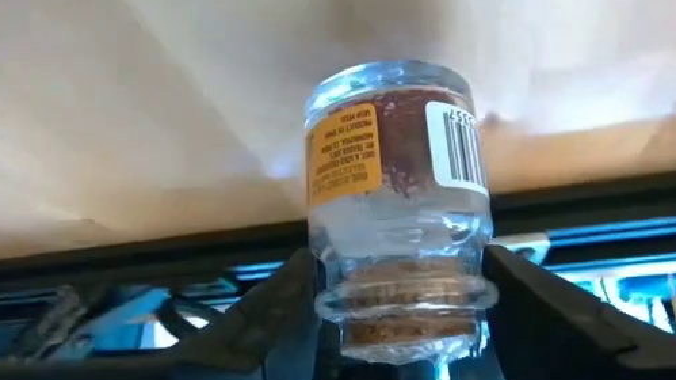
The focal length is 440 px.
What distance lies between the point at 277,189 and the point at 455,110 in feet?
0.327

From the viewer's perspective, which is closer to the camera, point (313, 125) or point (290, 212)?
point (313, 125)

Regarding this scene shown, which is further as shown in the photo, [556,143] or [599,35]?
[556,143]

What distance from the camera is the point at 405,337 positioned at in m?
0.084

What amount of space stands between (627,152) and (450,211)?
0.114m

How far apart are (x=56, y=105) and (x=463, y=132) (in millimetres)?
118

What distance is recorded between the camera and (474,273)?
9.2cm

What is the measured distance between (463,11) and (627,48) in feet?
0.160

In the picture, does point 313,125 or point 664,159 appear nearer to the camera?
point 313,125

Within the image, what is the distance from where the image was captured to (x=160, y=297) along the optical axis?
22.6cm

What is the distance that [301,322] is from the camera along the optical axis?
0.080m

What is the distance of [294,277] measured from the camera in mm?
87

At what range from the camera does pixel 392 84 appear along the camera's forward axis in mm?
95

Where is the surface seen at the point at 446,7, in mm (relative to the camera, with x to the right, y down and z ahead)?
(26, -43, 104)

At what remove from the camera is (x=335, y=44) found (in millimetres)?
113

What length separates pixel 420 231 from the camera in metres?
0.087

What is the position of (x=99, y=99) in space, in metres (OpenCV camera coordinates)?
(-0.070, -0.026, 0.131)
